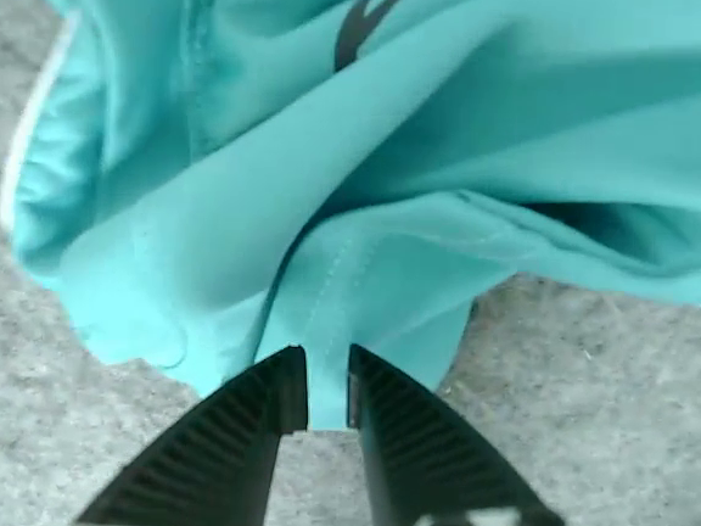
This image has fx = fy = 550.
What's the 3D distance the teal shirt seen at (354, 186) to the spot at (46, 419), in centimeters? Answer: 14.7
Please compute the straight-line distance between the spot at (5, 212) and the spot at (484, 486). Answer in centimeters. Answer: 13.5
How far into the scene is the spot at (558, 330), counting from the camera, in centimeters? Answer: 15.9
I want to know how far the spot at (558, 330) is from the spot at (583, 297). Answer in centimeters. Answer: 1.3
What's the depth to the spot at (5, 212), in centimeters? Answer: 14.5
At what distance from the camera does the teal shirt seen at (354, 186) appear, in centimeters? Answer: 12.6
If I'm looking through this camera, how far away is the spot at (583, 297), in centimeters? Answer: 15.1
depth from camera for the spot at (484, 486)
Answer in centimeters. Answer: 8.6
